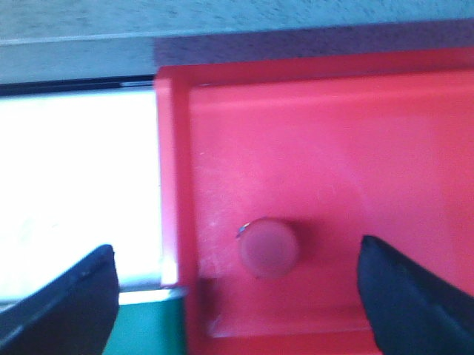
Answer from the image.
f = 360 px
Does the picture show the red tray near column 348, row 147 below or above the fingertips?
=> Above.
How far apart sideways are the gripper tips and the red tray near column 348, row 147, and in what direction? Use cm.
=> 9.3cm to the right.
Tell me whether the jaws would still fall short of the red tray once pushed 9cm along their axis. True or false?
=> True.
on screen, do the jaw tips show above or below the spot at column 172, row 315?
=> Above.
